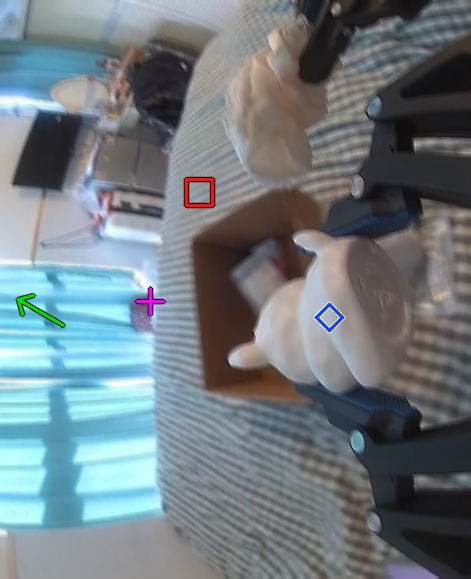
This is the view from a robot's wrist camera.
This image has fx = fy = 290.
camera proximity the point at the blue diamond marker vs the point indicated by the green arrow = the point at the blue diamond marker
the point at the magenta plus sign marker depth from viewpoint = 2223 millimeters
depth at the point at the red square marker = 580 millimeters
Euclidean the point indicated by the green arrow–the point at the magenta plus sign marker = 1113 millimeters
